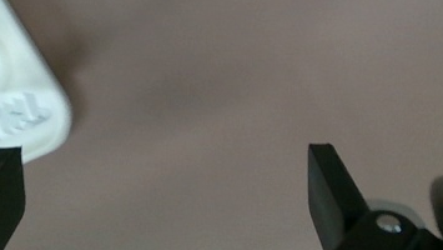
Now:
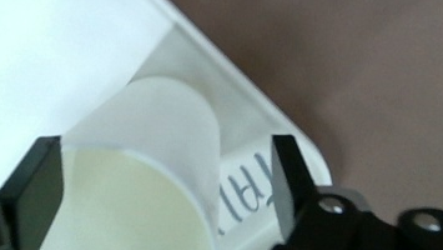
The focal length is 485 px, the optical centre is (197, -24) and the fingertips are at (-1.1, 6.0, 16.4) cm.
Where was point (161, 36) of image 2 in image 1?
out of view
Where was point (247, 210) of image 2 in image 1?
[14, 128]
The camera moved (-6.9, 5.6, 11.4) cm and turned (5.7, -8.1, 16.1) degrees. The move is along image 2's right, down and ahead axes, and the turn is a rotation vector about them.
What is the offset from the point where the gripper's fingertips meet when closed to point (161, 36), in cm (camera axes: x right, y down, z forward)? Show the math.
Match in image 1: out of view, so can't triangulate
Depth ≈ 23.3 cm
Right of the camera = (x - centre x) × depth / focal length = (161 - 197) × 23.3 / 485 = -1.7 cm
Down from the camera = (y - centre y) × depth / focal length = (36 - (-24)) × 23.3 / 485 = 2.9 cm
Offset = (right, down, depth) - fingertips = (-1.7, 2.9, 23.3) - (-1.1, 6.0, 16.4) = (-0.6, -3.1, 6.9) cm
Between the fingers? no
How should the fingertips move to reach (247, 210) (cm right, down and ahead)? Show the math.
Match in image 1: (14, 128)
Lens distortion: small
With the camera's turn undone = (14, 128) rotated by (-5.7, 8.1, -16.1) degrees = (138, 212)
Disparity in x = 138 - 247 = -109 px
Pixels from centre = 138 - 197 = -59 px
Depth = (focal length × move right - pixels from centre × move ahead) / disparity = (485 × (-6.9) - (-59) × 11.4) / (-109) = (-3346.5 - (-672.6)) / (-109) = -2673.9 / (-109) = 24.5 cm
Right of the camera = (x - centre x) × depth / focal length = (247 - 197) × 24.5 / 485 = 2.5 cm
Down from the camera = (y - centre y) × depth / focal length = (210 - (-24)) × 24.5 / 485 = 11.8 cm
Offset = (right, down, depth) - fingertips = (2.5, 11.8, 24.5) - (-1.1, 6.0, 16.4) = (3.6, 5.8, 8.1) cm
Between the fingers? no
